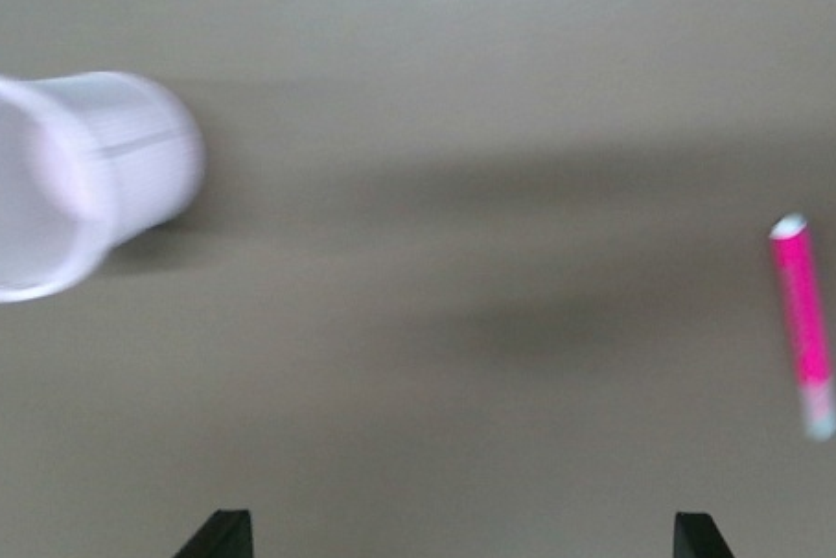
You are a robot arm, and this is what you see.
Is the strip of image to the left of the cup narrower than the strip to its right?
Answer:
yes
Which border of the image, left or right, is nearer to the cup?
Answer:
left
